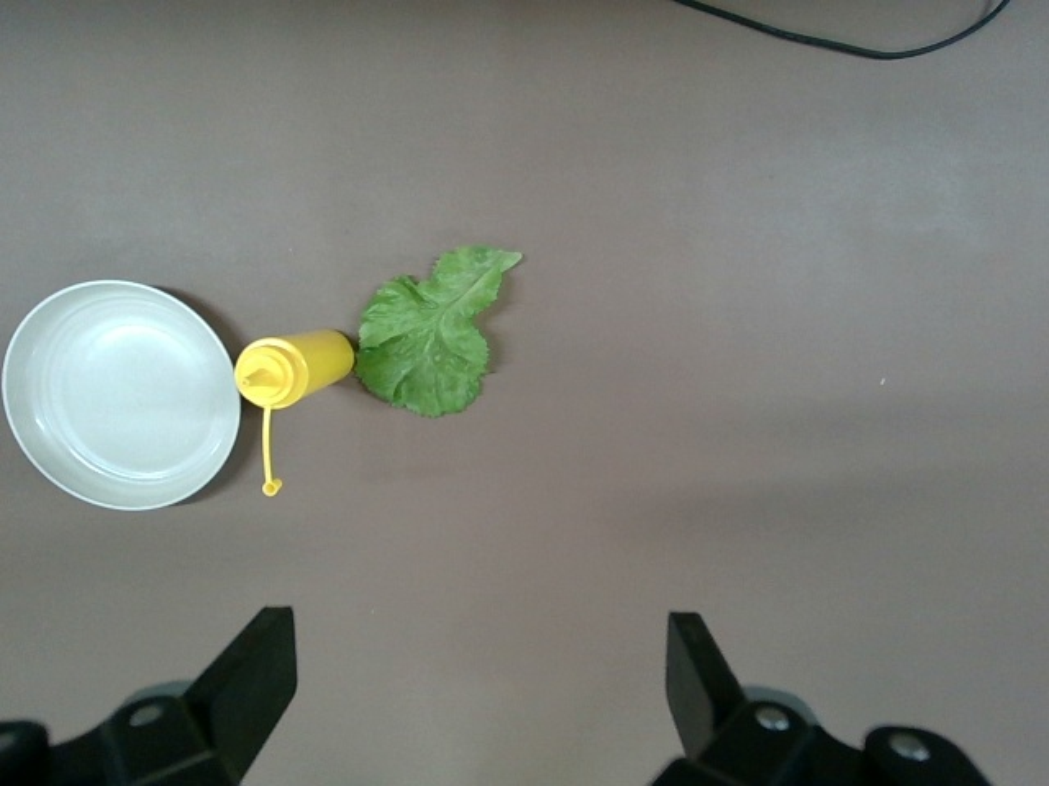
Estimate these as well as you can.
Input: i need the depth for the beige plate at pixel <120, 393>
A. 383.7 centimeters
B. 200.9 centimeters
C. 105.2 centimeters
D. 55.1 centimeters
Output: D
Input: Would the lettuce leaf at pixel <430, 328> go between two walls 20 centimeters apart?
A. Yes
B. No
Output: A
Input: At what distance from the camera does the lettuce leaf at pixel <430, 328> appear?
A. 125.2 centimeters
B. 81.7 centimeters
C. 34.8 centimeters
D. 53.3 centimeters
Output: D
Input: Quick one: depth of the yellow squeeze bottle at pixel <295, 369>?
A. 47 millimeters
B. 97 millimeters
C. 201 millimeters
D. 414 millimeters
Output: D
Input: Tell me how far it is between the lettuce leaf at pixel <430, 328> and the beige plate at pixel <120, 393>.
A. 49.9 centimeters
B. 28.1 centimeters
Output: B
